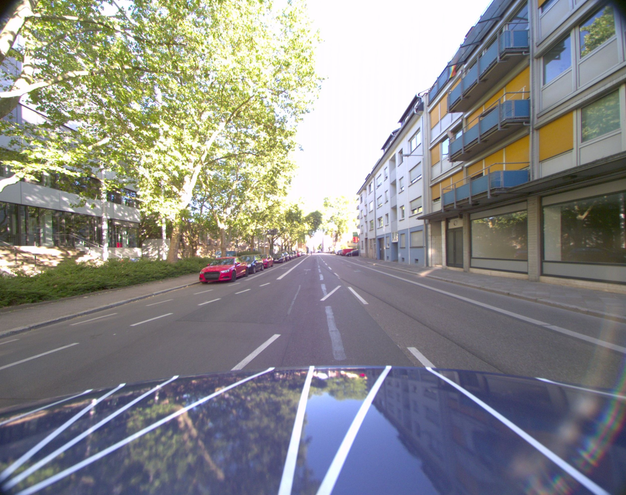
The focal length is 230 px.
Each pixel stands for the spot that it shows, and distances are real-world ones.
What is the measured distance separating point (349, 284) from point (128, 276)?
1062 centimetres

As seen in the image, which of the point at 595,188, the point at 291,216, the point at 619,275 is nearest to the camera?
the point at 619,275

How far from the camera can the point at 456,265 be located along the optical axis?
14.0 metres

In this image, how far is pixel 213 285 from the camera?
491 inches

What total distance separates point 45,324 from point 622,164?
15232 mm

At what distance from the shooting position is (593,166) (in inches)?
249

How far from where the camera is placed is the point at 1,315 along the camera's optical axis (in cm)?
614

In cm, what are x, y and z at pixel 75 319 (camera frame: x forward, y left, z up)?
(622, 659, -200)

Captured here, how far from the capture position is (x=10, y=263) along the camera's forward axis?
1170 cm

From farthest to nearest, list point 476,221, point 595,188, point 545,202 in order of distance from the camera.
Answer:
point 476,221 → point 545,202 → point 595,188

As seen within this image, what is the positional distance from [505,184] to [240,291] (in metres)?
11.8

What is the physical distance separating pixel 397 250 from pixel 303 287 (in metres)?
18.6

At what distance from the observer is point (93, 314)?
6.69m

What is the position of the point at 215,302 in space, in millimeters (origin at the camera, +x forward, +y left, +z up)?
(7851, 3388, -1937)

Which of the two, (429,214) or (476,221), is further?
(429,214)

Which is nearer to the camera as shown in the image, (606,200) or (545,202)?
(606,200)

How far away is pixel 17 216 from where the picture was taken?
17.2 meters

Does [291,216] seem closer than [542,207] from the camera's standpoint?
No

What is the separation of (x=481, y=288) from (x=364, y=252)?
103ft

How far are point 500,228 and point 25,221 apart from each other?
1317 inches

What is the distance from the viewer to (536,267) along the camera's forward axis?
8.91 meters

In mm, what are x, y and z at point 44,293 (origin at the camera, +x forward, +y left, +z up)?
(7736, 9206, -1576)

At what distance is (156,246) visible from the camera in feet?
121
